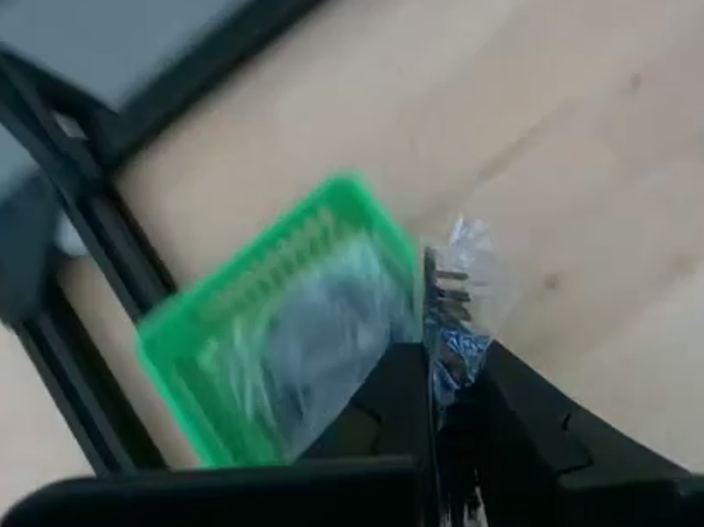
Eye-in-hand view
Prompt: Please determine how far apart the spot at (x=574, y=254) and the spot at (x=562, y=141) are. Use mm. Roughly is fine. Format: JSON
Response: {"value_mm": 53}

Prompt: From the camera's point of view, which is nearer: the spot at (x=322, y=254) or the spot at (x=536, y=514)? Format: JSON
Response: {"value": "spot at (x=536, y=514)"}

Prompt: I'm checking: the spot at (x=620, y=7) further than 180 millimetres from the camera? Format: JSON
Response: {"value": true}

